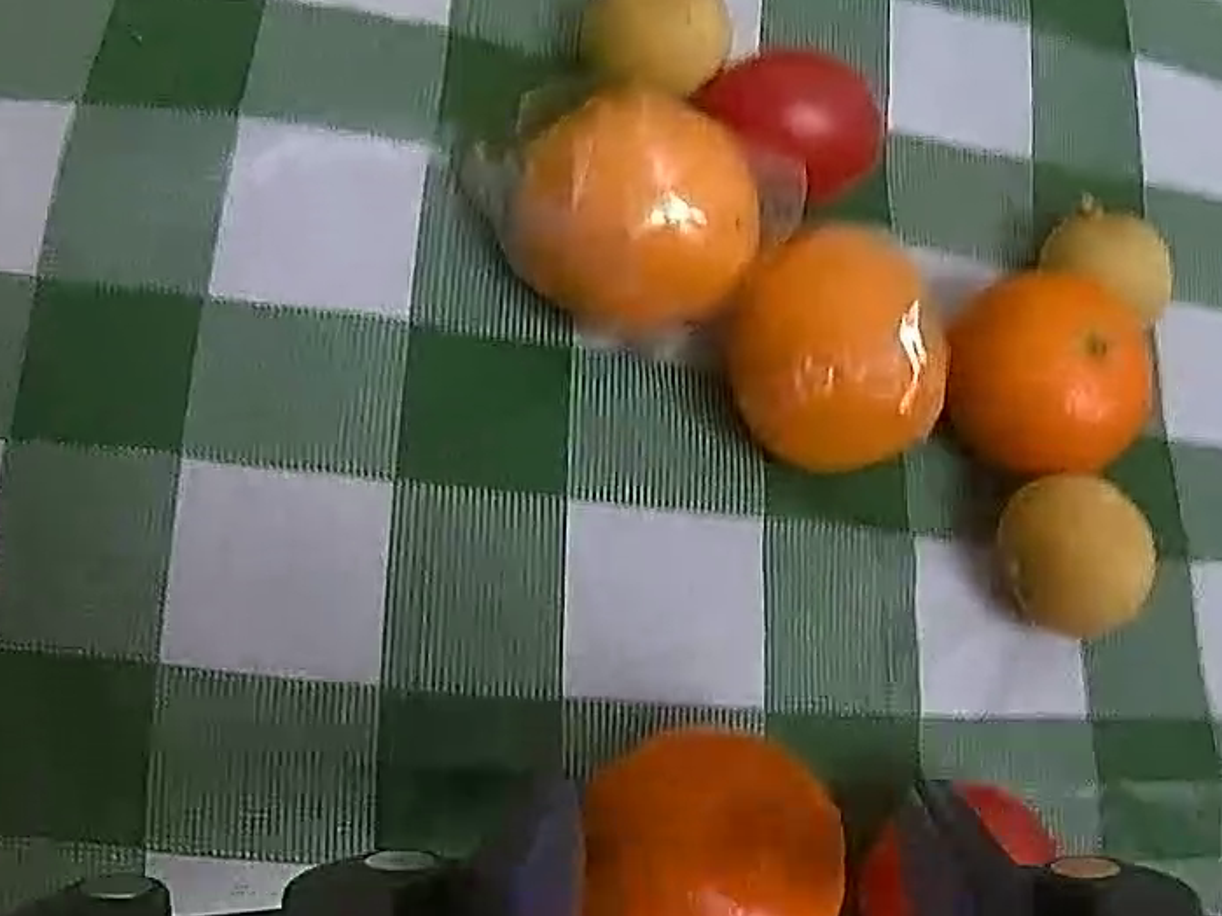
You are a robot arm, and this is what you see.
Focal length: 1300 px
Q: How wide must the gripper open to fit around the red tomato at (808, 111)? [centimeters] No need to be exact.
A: 3 cm.
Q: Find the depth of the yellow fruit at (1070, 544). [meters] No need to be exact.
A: 0.21 m.
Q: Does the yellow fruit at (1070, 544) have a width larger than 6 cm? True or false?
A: False.
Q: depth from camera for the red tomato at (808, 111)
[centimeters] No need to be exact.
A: 22 cm.
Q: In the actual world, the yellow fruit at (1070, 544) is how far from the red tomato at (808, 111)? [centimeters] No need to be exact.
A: 9 cm.
